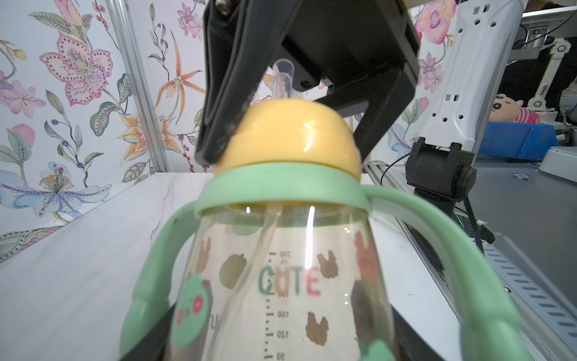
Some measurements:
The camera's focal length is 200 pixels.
distance from camera to the surface at (66, 78):
0.485 m.
the surface at (86, 82) distance from the surface at (66, 78):
0.042 m.
farther of the surface at (399, 193) and the surface at (383, 72):
The surface at (383, 72).
